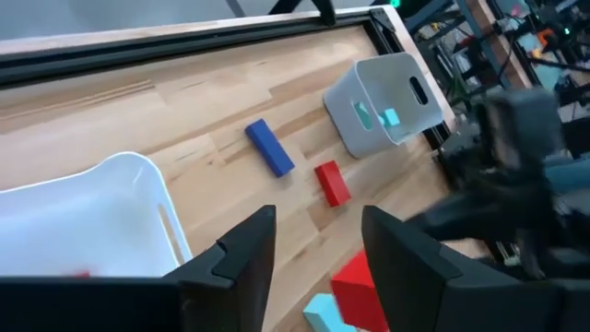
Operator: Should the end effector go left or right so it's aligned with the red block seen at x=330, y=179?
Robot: right
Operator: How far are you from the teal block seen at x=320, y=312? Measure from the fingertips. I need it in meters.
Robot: 0.260 m
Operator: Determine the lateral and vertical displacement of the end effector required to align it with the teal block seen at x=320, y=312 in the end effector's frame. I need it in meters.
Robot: right 0.015 m and down 0.206 m
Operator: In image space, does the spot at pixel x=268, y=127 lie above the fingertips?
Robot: yes
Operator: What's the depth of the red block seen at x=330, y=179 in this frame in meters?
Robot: 0.417 m
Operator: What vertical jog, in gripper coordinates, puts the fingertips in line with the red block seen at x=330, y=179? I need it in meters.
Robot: down 0.101 m
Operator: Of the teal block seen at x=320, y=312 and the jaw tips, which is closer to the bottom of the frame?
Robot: the teal block seen at x=320, y=312
